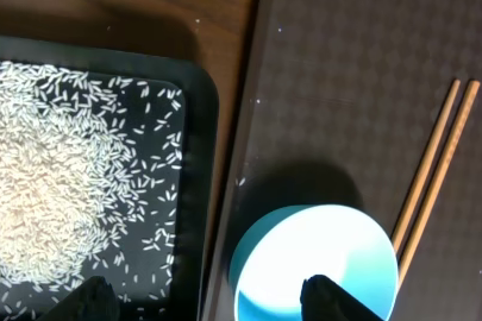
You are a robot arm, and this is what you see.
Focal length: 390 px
Please estimate the fingertips' distance from the pale blue bowl located at x=321, y=240. Answer: Estimated at 0.215 m.
